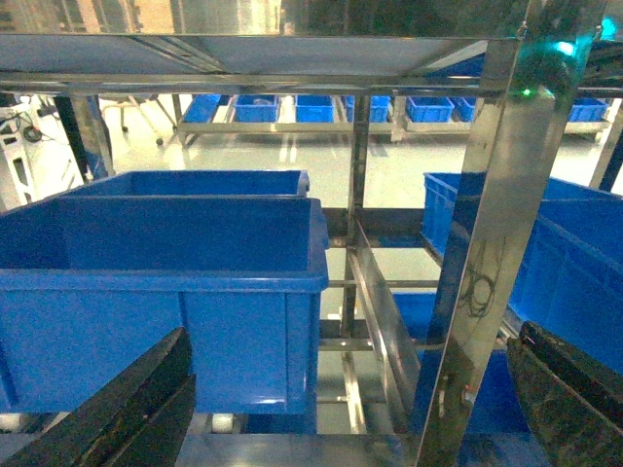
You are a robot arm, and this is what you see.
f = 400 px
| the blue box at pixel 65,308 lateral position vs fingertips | Left 25.7 cm |
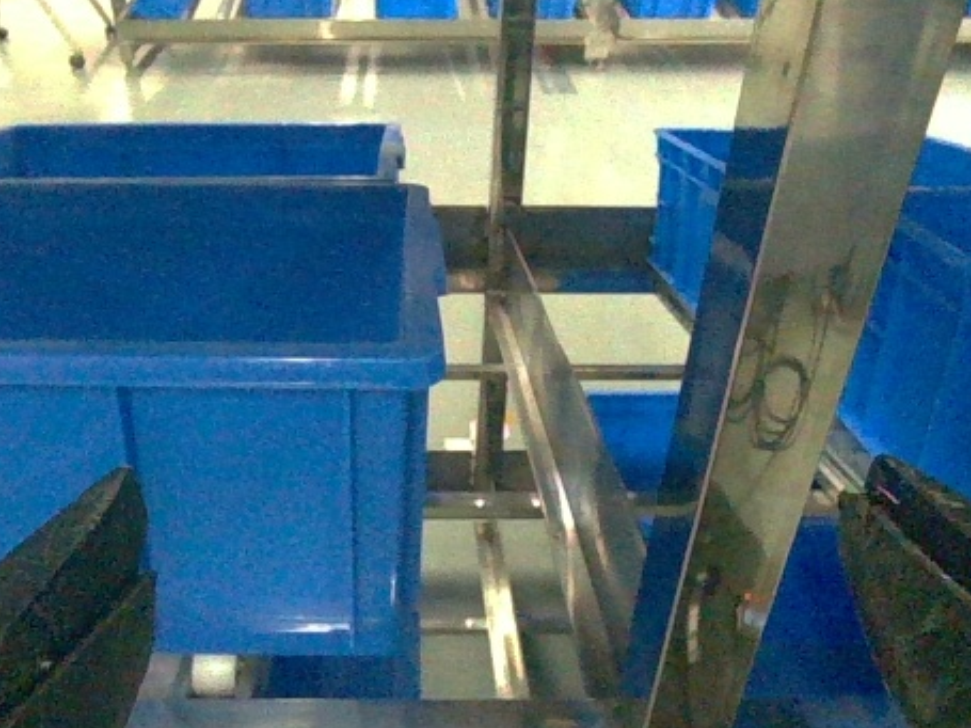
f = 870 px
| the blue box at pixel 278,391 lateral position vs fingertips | Left 7.3 cm |
